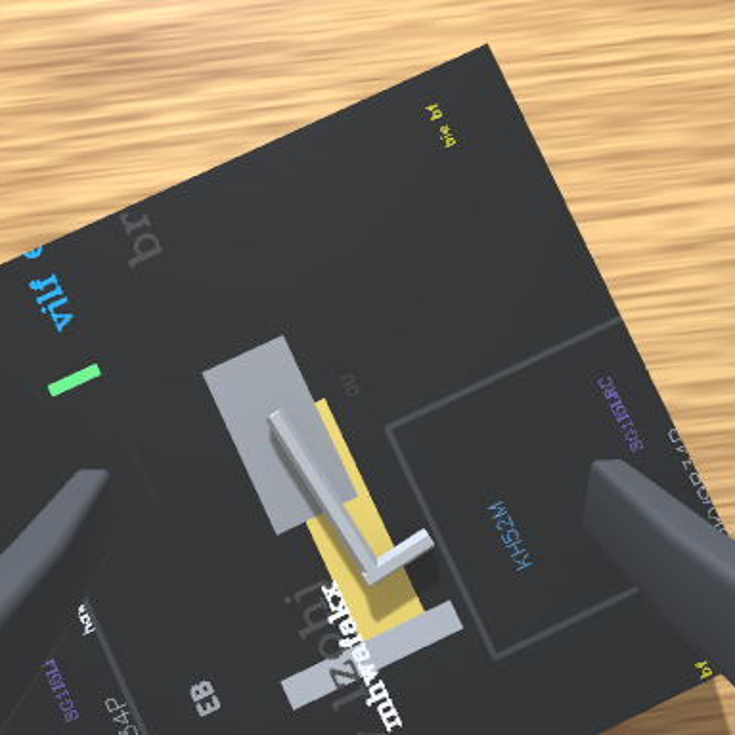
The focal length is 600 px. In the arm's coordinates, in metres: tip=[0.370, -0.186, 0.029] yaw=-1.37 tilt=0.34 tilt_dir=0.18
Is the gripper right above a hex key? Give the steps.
Hex key: pixel (339, 513)
Spot straight below the gripper: (337, 476)
Error right in the picture ≈ 0.000 m
Error up in the picture ≈ -0.008 m
Picture right, in the arm's axes = (cos(yaw), sin(yaw)) = (cos(-1.37), sin(-1.37)) = (0.199, -0.980)
Picture up, in the arm's axes = (-sin(yaw), cos(yaw)) = (0.980, 0.199)
Move = error right × picture right + error up × picture up = 0.000 × (0.199, -0.980) + (-0.008) × (0.980, 0.199) = (-0.008, -0.002) m
Target = tip + move = (0.370, -0.186) + (-0.008, -0.002) = (0.362, -0.188) m
Distance to move = √((-0.008)² + (-0.002)²) = 0.008 m
Lined up (within 0.02 m)? 0.008 < 0.02, so yes
